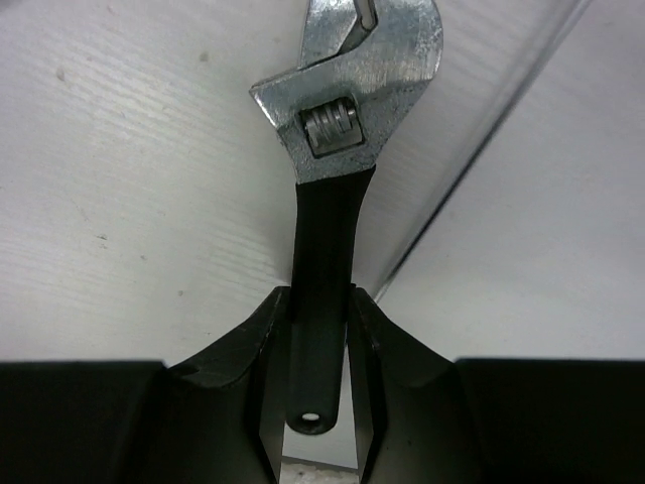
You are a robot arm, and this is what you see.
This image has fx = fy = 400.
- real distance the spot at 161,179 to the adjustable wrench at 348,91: 0.06 metres
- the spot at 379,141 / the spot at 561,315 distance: 0.13 metres
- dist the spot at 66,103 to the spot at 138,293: 0.07 metres
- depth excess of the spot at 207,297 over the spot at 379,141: 0.05 metres
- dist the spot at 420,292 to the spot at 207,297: 0.09 metres
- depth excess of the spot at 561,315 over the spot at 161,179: 0.05 metres
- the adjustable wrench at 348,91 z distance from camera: 0.10 metres
